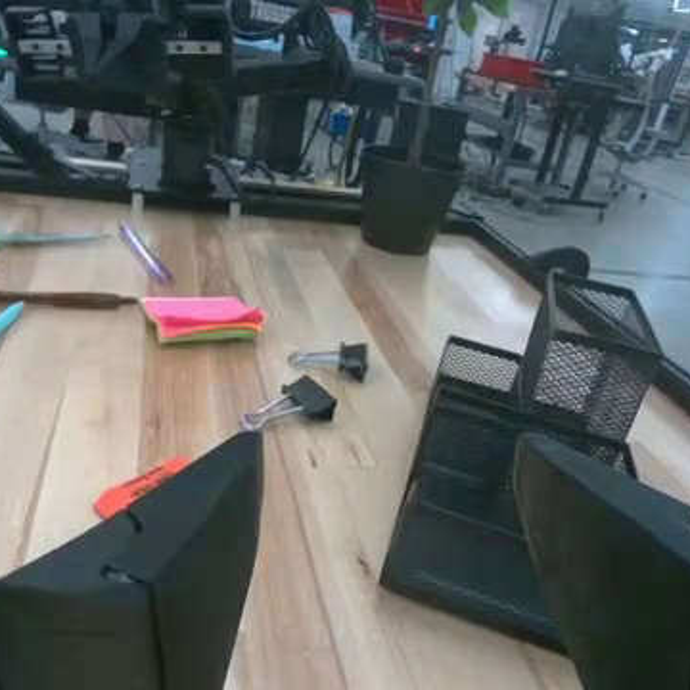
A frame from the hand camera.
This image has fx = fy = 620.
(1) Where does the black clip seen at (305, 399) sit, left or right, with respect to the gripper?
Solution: Left, as far as I can tell.
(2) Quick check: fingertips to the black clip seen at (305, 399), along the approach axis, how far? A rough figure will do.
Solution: Approx. 25 cm.
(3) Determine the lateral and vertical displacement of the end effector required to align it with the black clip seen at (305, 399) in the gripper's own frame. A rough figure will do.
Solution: It's 3 cm left and 11 cm down.
